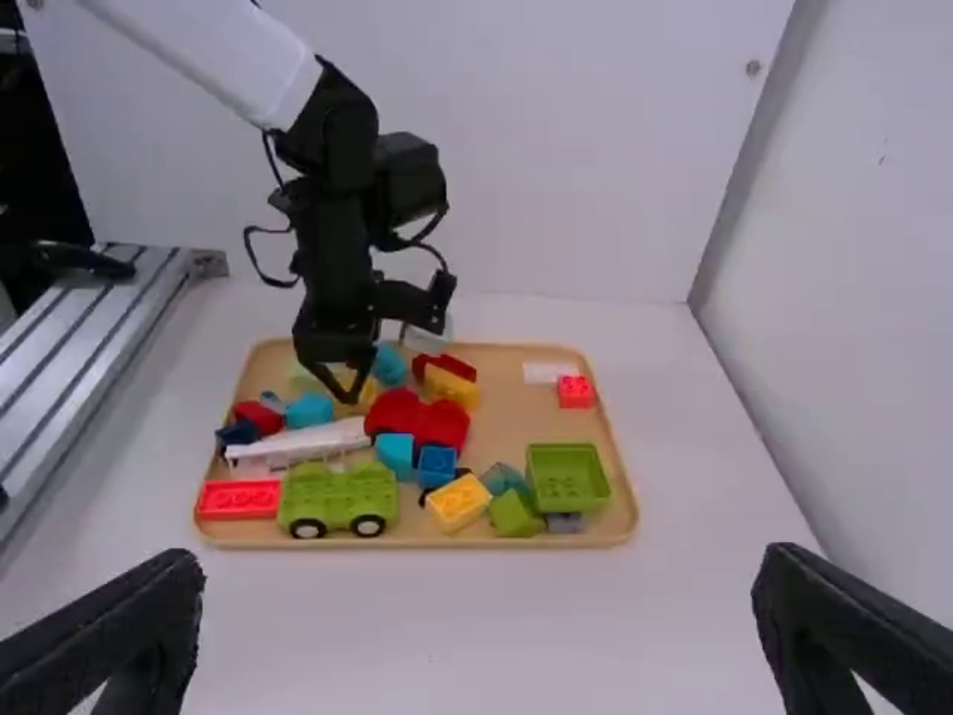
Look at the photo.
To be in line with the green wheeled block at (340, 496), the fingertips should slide 4.6 in left.
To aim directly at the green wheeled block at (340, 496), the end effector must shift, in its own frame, down.
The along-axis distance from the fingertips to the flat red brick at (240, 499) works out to 12.6 in.
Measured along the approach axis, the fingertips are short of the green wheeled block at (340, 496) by 12.5 in.
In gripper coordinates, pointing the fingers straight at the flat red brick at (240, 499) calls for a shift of 8.0 in left and 9.6 in down.
